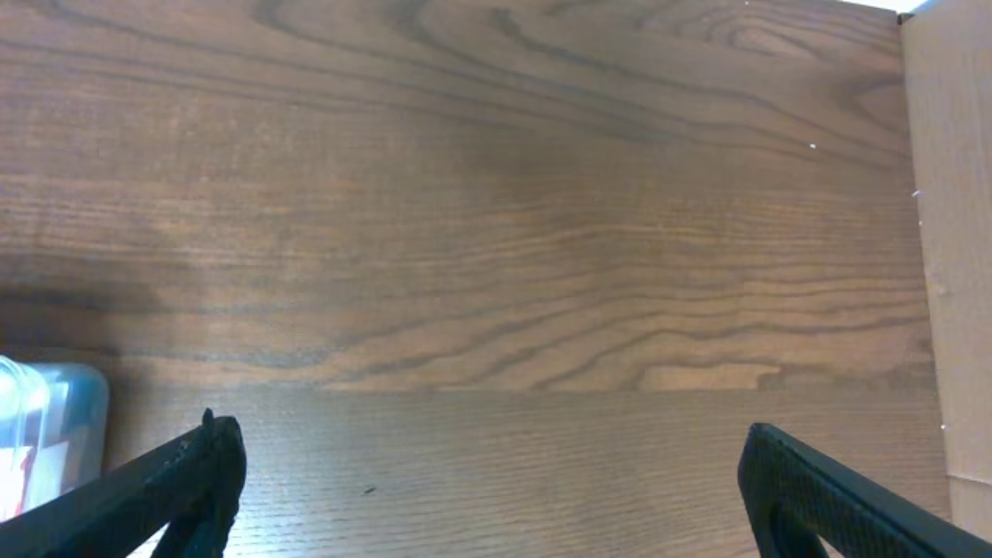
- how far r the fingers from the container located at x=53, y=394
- 0.263 meters
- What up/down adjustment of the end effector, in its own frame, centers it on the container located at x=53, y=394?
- down 0.083 meters
